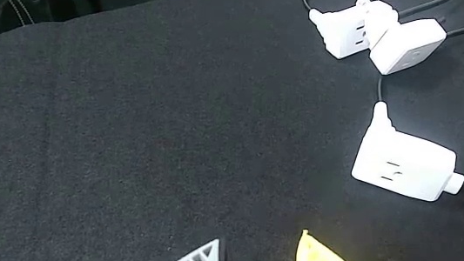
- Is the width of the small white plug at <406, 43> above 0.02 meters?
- Yes.
